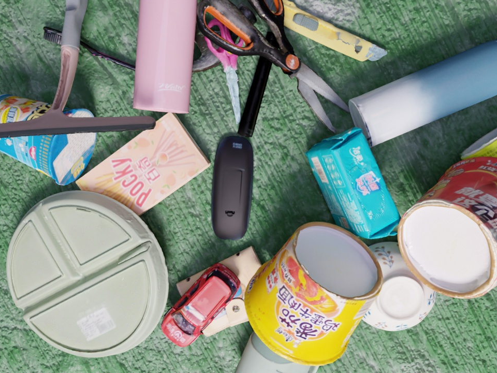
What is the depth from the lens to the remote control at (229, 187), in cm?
60.9
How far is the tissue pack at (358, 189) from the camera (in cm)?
56.3
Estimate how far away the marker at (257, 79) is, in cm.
59.4
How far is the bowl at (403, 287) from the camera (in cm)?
59.1
